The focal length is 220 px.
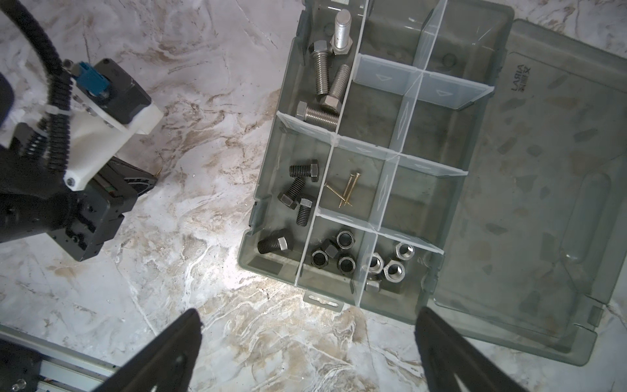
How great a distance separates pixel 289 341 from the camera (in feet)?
0.924

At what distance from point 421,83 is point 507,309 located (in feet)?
0.863

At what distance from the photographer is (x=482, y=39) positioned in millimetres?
235

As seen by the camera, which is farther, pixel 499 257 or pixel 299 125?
pixel 499 257

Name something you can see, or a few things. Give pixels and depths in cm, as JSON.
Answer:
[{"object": "containers", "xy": [431, 139], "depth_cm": 25.6}]

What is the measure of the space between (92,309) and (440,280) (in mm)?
458

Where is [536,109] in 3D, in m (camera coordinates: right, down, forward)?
(0.255, -0.090, 0.247)

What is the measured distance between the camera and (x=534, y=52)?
0.230 meters

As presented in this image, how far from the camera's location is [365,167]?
264mm

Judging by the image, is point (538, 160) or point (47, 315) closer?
point (538, 160)

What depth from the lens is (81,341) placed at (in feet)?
1.000

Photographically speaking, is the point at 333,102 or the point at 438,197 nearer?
the point at 333,102

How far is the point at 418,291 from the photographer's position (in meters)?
0.263

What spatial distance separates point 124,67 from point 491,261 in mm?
504

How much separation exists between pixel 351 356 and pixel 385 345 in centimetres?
4.4

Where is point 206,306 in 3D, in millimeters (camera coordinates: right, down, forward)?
(-133, 137, 288)

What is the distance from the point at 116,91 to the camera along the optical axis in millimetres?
169

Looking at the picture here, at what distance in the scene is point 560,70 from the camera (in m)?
0.239
